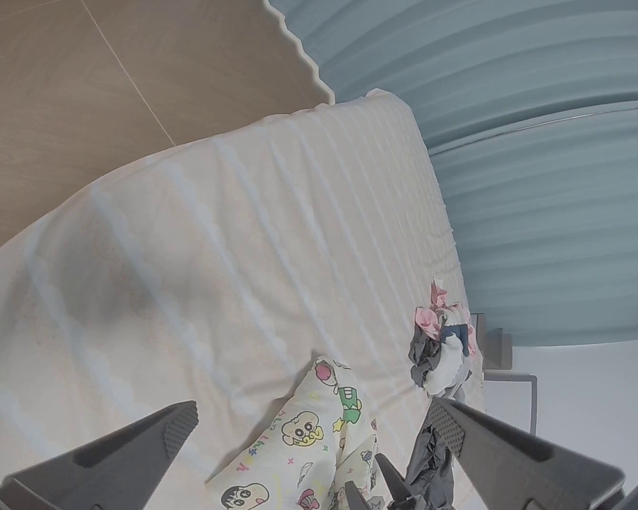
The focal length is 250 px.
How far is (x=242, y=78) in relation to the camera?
88.9 cm

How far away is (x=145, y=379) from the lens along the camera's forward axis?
0.16 meters

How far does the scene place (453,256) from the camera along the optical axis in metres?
1.14

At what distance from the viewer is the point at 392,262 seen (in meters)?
0.56

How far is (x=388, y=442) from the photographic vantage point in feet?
1.45

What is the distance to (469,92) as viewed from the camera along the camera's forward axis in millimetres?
998

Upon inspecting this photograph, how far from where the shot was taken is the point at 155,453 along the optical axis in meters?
0.05

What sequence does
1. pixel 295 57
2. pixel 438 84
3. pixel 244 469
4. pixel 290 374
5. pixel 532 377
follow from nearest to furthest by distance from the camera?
pixel 244 469
pixel 290 374
pixel 438 84
pixel 295 57
pixel 532 377

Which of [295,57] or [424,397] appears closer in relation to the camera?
[424,397]

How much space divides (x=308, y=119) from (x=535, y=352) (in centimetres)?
234.6

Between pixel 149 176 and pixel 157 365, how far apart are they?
0.586ft

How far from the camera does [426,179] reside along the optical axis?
963 millimetres

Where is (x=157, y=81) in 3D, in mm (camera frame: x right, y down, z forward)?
(-497, -562, 616)

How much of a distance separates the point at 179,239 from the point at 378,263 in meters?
0.39

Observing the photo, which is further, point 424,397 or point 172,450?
point 424,397

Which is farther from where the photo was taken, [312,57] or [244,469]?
[312,57]

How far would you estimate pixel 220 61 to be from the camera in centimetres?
81.4

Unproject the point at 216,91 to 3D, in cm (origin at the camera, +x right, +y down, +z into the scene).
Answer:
(-36.2, -59.9, 78.3)

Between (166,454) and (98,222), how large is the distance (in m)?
0.20

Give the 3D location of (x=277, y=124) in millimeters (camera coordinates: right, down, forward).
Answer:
(-65, -210, 376)

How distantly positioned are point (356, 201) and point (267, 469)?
45.1cm

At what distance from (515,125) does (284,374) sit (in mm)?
1420

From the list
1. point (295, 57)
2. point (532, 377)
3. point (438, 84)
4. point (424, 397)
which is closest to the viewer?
point (424, 397)
